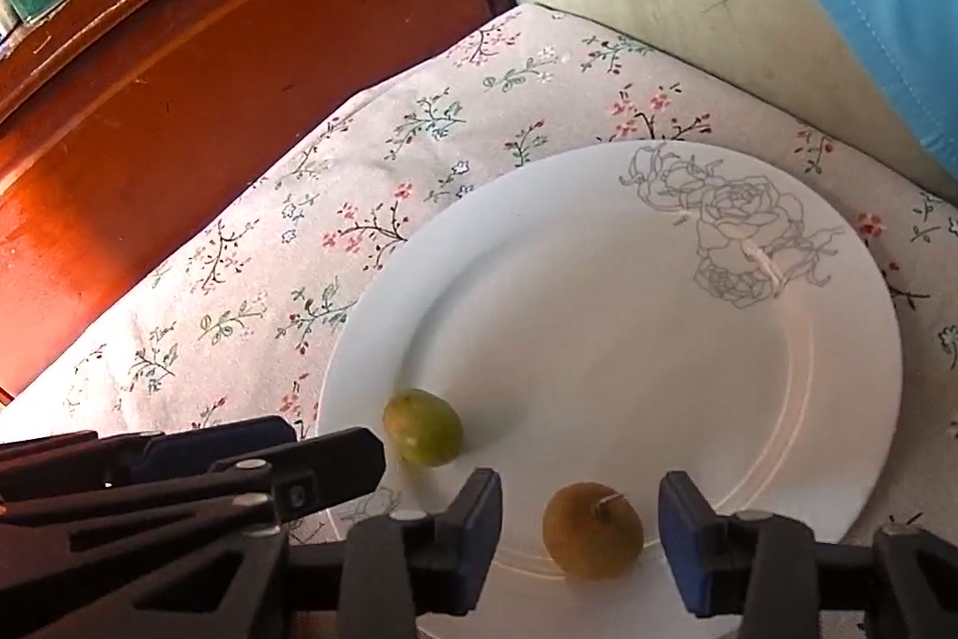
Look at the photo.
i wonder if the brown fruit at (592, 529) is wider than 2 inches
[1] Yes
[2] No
[2]
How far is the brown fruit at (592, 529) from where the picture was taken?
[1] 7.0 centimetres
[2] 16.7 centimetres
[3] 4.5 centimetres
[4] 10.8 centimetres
[2]
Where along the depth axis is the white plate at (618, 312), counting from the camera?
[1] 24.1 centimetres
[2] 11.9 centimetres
[1]
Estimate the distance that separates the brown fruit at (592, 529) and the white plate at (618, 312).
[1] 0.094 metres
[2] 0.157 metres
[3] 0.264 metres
[1]
